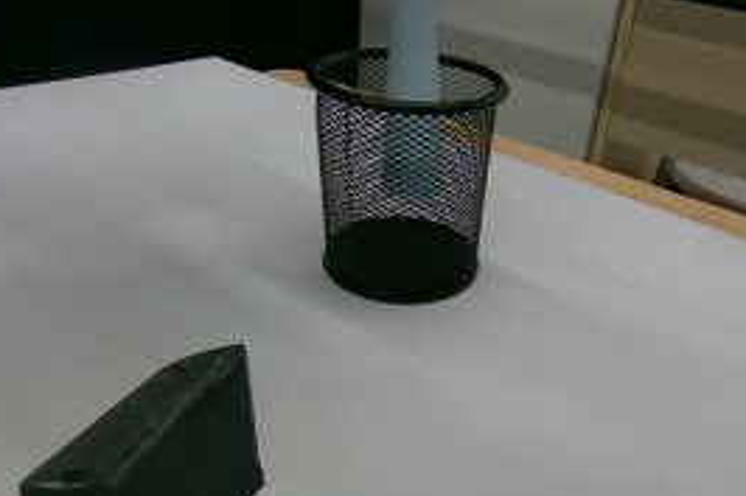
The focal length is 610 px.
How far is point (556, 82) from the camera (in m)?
1.47
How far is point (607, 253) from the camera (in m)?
0.37
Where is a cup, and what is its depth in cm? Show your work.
Position in the image: (405, 177)
Opposite edges: (321, 175), (486, 175)
Apparent size = 486 - 321 = 165 px
Actual size ≈ 7.6 cm
Distance from the camera = focal length · actual size / apparent size = 610 · 7.6 / 165 = 28.1 cm
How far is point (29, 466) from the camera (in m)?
0.20
